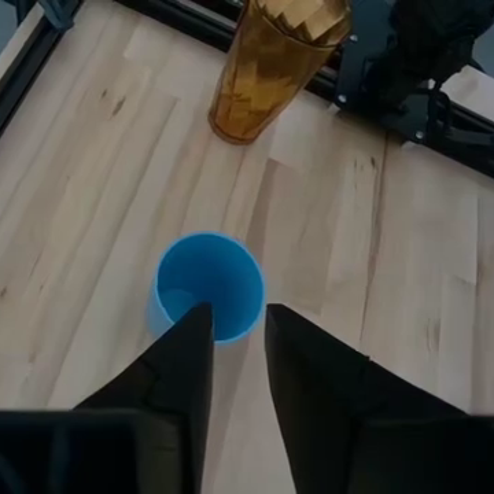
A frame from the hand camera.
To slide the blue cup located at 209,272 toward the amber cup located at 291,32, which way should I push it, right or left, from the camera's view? Right.
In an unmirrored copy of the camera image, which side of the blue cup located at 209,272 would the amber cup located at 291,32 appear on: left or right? Right.
